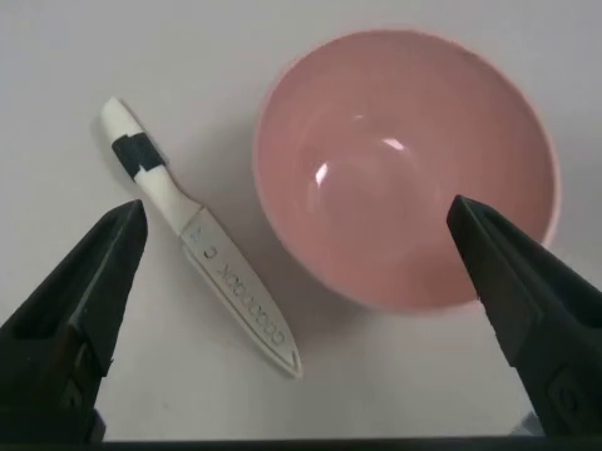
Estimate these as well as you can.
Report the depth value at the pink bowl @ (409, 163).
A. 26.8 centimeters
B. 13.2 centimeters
A
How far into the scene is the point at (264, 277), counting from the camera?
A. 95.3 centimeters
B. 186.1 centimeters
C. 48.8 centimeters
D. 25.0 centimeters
D
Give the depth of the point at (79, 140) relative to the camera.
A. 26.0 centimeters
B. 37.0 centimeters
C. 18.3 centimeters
A
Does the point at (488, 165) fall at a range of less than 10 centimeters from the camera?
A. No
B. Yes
A
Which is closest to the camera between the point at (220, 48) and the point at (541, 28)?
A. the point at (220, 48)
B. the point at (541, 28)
A
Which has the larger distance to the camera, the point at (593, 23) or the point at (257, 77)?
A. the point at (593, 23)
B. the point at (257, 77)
A
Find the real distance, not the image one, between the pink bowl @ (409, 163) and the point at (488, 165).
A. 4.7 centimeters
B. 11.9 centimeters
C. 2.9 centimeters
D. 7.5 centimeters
A
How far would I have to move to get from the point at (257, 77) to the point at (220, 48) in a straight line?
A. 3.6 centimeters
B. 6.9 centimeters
A
